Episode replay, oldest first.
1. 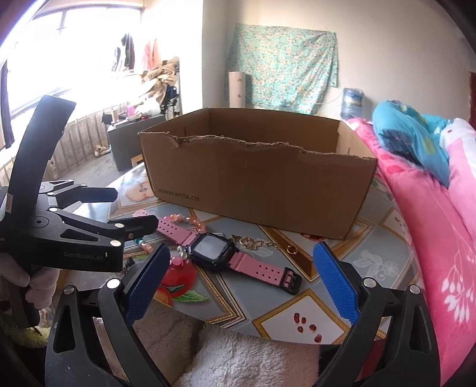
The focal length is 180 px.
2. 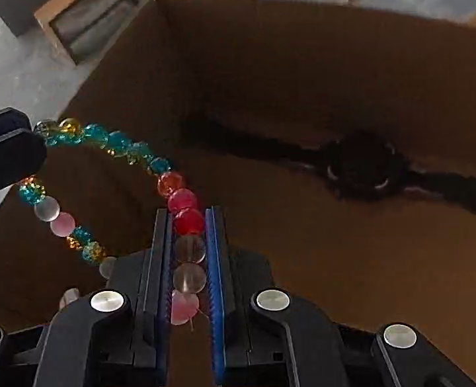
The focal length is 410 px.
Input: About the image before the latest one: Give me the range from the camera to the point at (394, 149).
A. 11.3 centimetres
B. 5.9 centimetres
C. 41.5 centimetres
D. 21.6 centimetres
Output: C. 41.5 centimetres
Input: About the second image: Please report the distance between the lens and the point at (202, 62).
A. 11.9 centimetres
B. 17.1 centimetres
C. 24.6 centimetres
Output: C. 24.6 centimetres
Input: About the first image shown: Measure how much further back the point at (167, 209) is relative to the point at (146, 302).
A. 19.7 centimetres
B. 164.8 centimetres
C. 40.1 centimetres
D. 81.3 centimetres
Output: A. 19.7 centimetres
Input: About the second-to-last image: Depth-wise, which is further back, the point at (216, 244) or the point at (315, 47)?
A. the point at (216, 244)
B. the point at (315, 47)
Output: B. the point at (315, 47)
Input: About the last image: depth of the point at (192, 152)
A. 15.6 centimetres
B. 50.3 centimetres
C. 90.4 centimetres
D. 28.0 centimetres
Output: D. 28.0 centimetres
